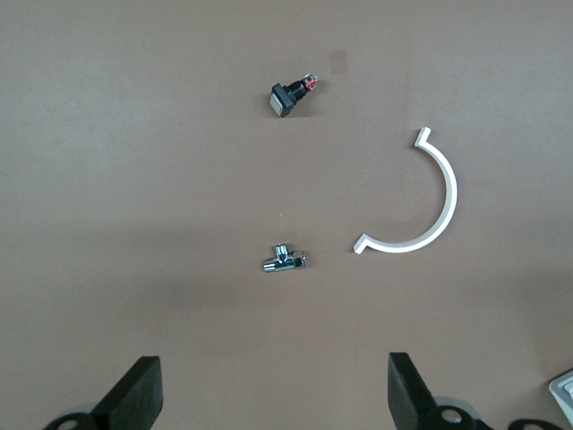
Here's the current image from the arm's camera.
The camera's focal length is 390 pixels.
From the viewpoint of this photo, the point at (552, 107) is 19.8 in away.
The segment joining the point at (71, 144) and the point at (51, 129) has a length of 1.4 in.
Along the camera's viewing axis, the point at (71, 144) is 22.3 in out.
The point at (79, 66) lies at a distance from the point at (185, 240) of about 11.2 in.
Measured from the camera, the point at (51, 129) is 22.2 in away.
